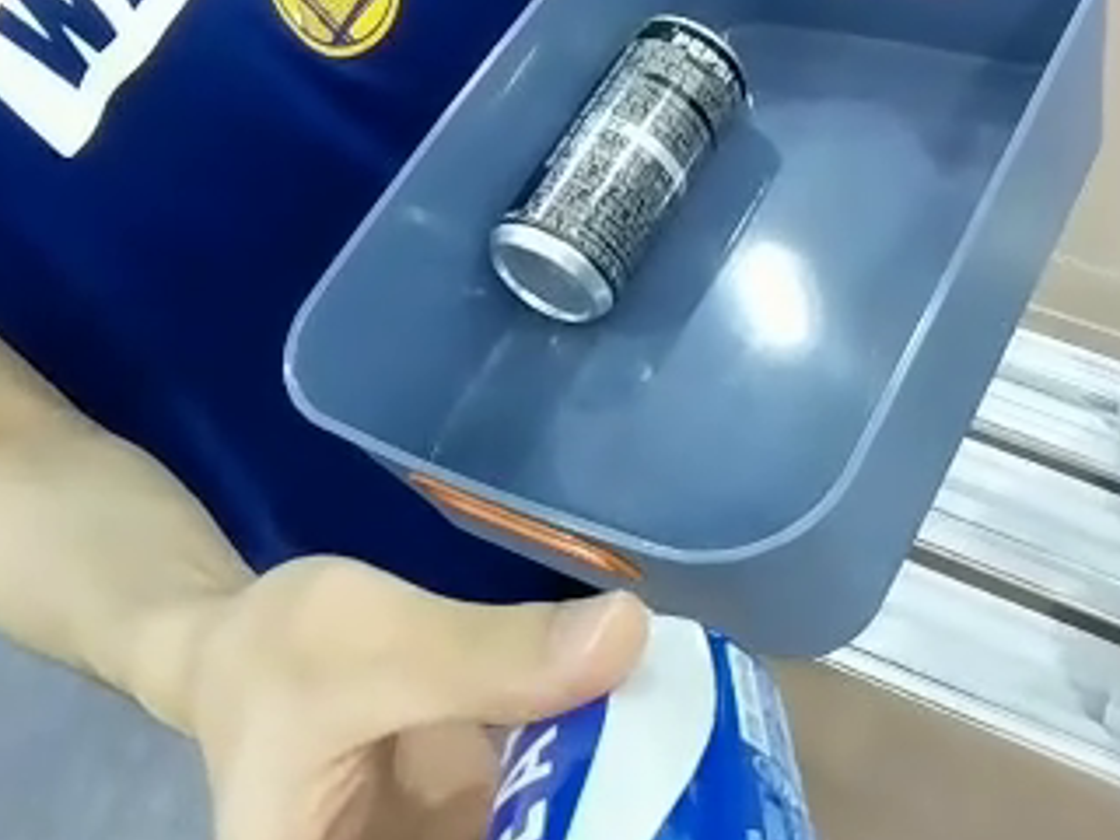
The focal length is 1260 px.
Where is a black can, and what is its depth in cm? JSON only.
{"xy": [617, 173], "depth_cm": 43.6}
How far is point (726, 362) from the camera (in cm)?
45.2
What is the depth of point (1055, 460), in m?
0.63
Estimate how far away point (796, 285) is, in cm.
45.5
